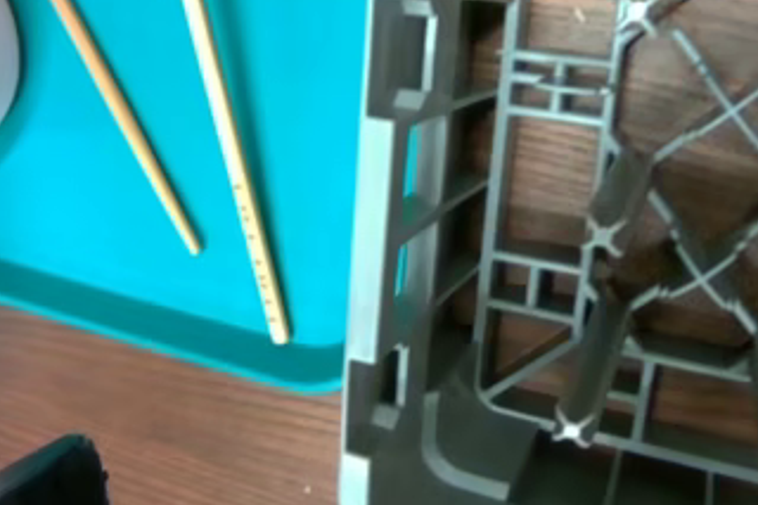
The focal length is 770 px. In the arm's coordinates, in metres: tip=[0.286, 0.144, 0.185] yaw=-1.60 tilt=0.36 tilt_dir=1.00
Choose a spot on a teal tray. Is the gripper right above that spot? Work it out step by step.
Teal tray: pixel (31, 224)
Where the gripper would land: (610, 182)
Offset right in the image ≈ -0.271 m
Offset up in the image ≈ -0.046 m
Image right, in the arm's axes = (cos(yaw), sin(yaw)) = (cos(-1.60), sin(-1.60)) = (-0.029, -1.000)
Image up, in the arm's axes = (-sin(yaw), cos(yaw)) = (1.000, -0.029)
Move = offset right * image right + offset up * image up = -0.271 * (-0.029, -1.000) + (-0.046) * (1.000, -0.029) = (-0.038, 0.272) m
New position = tip + move = (0.286, 0.144) + (-0.038, 0.272) = (0.248, 0.416) m
Length of the move = sqrt((-0.038)^2 + 0.272^2) = 0.275 m
Lined up (within 0.02 m)? 0.275 >= 0.02, so no
